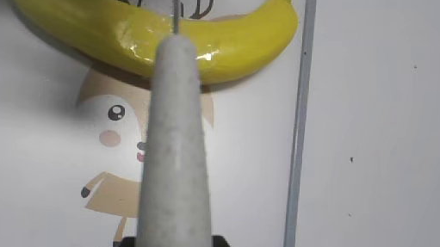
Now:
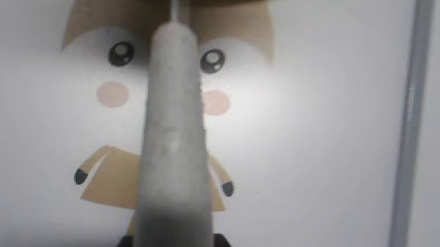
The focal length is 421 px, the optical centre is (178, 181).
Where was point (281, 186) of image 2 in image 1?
[218, 202]
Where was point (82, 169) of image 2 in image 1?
[86, 187]
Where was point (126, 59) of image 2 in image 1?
[119, 116]
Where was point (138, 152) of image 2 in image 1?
[126, 177]
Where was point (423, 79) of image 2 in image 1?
[301, 139]
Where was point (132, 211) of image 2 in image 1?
[120, 217]
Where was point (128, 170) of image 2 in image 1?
[119, 189]
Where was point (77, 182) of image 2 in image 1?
[83, 196]
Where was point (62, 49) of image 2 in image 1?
[76, 107]
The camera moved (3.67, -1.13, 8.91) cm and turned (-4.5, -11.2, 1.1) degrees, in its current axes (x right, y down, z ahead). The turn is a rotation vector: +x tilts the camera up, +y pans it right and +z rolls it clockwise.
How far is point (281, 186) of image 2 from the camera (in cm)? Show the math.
Match in image 1: (218, 202)
Lens distortion: small
Without the rotation = (218, 202) rotated by (4.5, 11.2, -1.1) degrees = (304, 167)
Parallax in x = 304 - 281 = 23 px
Pixels from centre = 304 - 178 = 126 px
Depth = (focal length × move right - pixels from centre × move ahead) / parallax = (421 × 3.67 - 126 × 8.91) / 23 = (1545.07 - 1122.66) / 23 = 422.41 / 23 = 18.4 cm
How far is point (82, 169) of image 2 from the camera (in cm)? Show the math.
Match in image 1: (86, 187)
Lens distortion: small
Without the rotation = (86, 187) rotated by (4.5, 11.2, -1.1) degrees = (169, 155)
Parallax in x = 169 - 82 = 87 px
Pixels from centre = 169 - 178 = -9 px
Depth = (focal length × move right - pixels from centre × move ahead) / parallax = (421 × 3.67 - (-9) × 8.91) / 87 = (1545.07 - (-80.19)) / 87 = 1625.26 / 87 = 18.7 cm
